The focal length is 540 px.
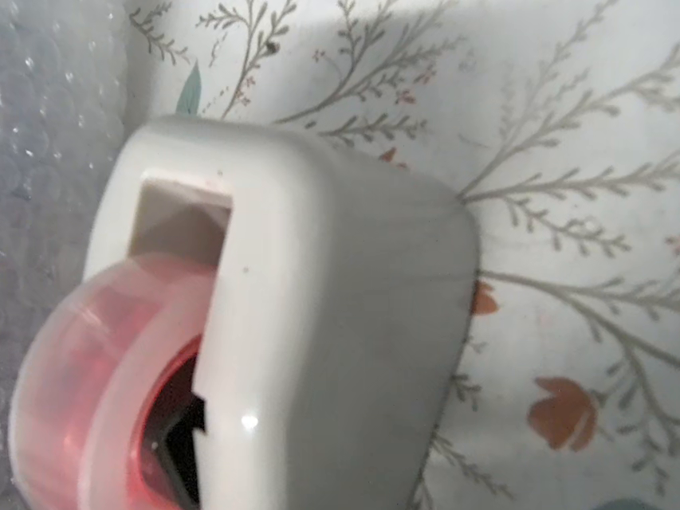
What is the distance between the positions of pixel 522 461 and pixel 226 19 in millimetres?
128

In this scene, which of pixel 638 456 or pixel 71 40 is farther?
pixel 71 40

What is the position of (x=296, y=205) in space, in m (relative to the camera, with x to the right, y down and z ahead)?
(-0.006, -0.006, 0.069)

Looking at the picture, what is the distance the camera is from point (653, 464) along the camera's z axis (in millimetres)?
85

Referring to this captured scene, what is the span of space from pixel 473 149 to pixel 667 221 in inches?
1.37

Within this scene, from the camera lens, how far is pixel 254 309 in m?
0.068

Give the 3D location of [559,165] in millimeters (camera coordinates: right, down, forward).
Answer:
(38, -14, 100)

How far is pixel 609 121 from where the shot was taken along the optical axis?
0.097 m

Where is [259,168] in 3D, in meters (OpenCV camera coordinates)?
(-0.011, -0.010, 0.072)

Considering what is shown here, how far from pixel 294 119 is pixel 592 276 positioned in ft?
0.250

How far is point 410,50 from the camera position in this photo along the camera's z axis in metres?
0.121

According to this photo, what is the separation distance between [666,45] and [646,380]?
50mm

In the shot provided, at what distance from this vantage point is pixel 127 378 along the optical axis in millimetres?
68

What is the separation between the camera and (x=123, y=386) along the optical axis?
6.8cm

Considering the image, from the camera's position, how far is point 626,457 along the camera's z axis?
0.087 metres

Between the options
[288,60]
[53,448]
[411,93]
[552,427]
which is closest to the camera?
[53,448]

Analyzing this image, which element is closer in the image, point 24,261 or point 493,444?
point 493,444

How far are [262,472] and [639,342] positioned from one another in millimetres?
63

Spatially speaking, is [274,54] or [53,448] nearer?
[53,448]

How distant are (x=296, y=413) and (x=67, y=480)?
0.105ft

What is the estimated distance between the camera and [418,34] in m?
0.120

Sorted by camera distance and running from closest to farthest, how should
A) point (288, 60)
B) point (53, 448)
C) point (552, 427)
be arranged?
point (53, 448), point (552, 427), point (288, 60)

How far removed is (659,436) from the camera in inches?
3.38
